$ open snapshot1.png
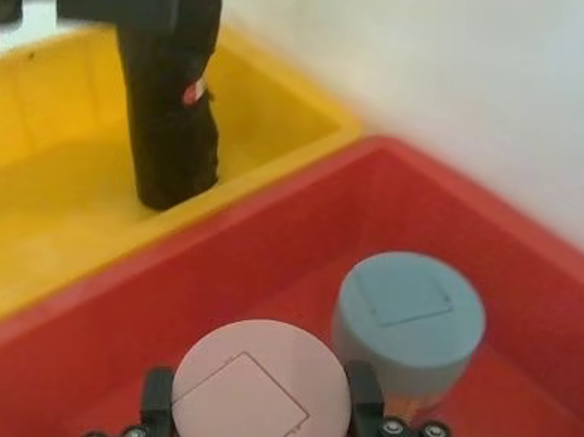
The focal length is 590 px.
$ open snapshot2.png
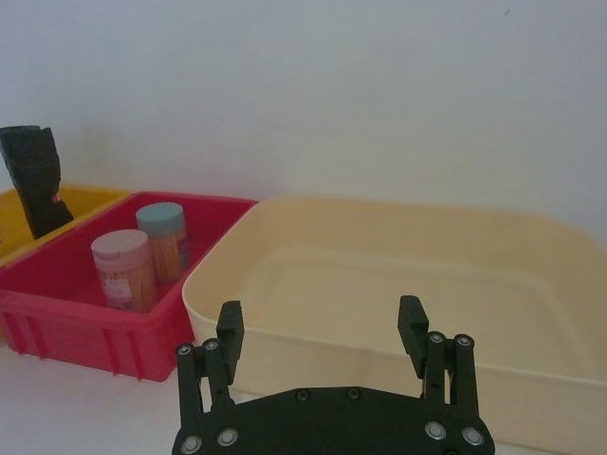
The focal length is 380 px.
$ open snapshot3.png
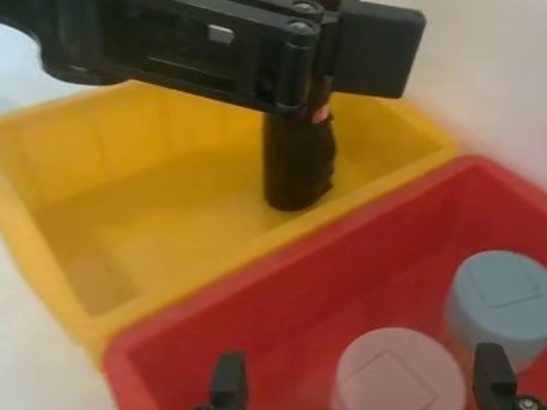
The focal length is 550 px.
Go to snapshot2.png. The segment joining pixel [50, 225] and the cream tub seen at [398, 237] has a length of 44 centimetres.
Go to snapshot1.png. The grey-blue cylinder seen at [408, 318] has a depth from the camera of 20 centimetres.
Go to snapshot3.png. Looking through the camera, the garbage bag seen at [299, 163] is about 35 centimetres away.
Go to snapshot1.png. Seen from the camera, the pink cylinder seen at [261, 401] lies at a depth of 17 centimetres.
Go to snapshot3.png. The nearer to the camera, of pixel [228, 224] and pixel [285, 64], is pixel [285, 64].
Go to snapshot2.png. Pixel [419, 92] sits 41 centimetres from the camera.
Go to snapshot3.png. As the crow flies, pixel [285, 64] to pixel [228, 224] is 27 centimetres.
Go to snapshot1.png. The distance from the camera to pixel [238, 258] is 27 centimetres.
